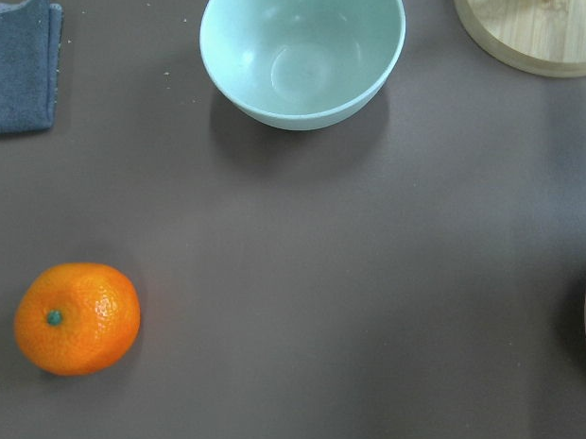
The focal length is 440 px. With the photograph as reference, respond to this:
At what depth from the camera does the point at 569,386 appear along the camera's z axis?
0.872 feet

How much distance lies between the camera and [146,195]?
32.9 cm

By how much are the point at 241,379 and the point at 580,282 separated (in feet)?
0.748

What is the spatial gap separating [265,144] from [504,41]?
0.620 feet

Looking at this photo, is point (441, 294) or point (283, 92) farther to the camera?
point (283, 92)

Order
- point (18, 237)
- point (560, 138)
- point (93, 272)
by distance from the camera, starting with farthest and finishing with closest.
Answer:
point (18, 237) → point (560, 138) → point (93, 272)

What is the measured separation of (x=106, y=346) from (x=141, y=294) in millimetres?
54

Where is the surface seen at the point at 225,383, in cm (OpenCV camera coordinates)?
(-4.5, 10.8, 28.9)

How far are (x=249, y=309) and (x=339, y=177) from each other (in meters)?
0.113

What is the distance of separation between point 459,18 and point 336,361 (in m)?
0.271

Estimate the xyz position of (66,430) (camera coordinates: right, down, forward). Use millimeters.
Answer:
(-152, 141, 293)

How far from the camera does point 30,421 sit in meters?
0.297

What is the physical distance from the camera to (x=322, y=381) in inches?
11.13

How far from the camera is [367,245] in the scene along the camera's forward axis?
0.301 meters

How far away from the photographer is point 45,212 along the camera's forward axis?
335mm

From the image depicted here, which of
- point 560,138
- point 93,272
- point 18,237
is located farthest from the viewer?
point 18,237

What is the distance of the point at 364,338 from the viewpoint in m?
0.287

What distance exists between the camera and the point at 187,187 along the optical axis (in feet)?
1.071

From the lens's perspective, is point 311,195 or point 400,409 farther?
point 311,195

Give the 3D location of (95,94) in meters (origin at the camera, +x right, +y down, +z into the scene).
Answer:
(-0.161, -0.102, 0.355)

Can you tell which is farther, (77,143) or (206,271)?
(77,143)

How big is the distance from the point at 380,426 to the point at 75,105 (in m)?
0.332

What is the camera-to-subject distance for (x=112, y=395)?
0.968 feet
